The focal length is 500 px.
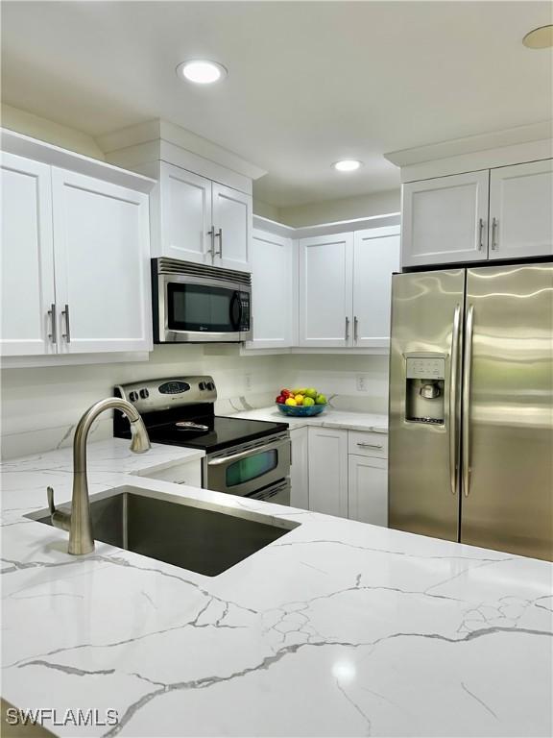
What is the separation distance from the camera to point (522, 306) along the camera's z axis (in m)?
2.26

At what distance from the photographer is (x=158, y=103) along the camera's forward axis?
219 centimetres

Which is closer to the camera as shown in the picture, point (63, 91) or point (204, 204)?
point (63, 91)

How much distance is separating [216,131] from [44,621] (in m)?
2.27

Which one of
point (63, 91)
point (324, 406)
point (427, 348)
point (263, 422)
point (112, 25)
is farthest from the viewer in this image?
point (324, 406)

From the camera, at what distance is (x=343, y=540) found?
1238 millimetres

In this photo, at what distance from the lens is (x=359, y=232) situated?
3389mm

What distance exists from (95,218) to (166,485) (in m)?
1.21

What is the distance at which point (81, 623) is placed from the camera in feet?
2.90

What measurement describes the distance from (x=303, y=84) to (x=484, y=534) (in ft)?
7.01

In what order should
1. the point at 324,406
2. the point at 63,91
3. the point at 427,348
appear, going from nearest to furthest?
the point at 63,91 → the point at 427,348 → the point at 324,406

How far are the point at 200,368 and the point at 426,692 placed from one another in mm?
2690

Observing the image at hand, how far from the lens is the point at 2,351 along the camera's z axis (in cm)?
182

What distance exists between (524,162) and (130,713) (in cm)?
275

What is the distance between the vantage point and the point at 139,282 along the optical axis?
2406mm

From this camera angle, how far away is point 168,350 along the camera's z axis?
3033 millimetres

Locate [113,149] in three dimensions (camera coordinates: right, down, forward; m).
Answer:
(-0.83, -1.12, 2.57)

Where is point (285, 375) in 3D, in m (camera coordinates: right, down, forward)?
(0.07, 0.05, 4.11)

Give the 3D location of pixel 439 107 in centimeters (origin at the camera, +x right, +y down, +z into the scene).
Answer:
(72, -116, 223)

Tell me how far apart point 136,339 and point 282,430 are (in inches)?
39.9

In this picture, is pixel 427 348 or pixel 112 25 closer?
pixel 112 25

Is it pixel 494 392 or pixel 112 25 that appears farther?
pixel 494 392

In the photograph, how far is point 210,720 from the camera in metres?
0.66
